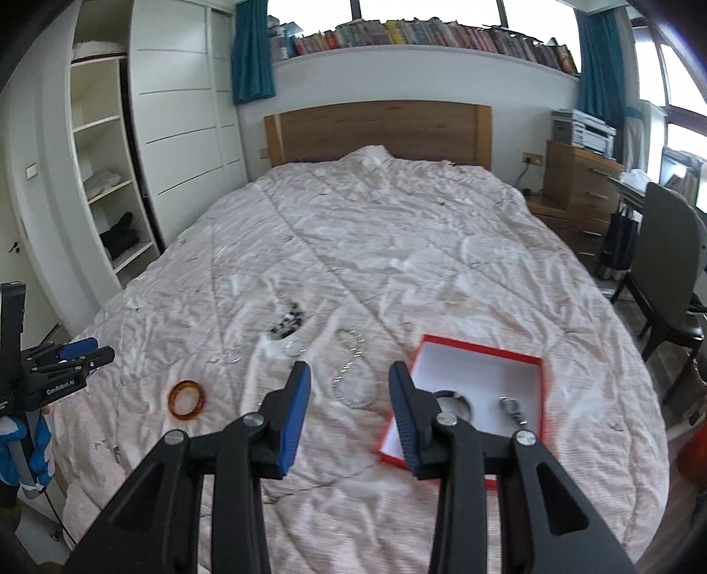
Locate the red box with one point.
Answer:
[541, 389]

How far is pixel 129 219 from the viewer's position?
1.082 metres

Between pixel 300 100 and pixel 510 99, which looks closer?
pixel 510 99

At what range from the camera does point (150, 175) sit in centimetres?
100.9

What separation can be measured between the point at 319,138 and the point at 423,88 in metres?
0.802

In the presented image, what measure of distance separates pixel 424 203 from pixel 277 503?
40.43 inches

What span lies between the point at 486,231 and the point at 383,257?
0.409 meters

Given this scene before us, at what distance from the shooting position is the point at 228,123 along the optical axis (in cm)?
153.7

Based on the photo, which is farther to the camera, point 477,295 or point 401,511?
point 477,295

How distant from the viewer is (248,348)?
464mm

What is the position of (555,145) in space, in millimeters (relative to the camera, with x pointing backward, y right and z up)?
(-1192, 1360, 1003)

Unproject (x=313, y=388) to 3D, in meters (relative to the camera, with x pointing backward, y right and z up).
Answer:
(-0.384, -0.053, -0.135)

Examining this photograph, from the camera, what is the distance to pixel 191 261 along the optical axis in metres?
0.812

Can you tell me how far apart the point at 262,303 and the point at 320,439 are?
0.336 m

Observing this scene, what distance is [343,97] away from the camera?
1.476 meters

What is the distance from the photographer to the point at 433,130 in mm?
1454

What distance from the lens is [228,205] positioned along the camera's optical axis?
1.180m

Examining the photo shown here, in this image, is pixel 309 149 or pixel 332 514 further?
pixel 309 149
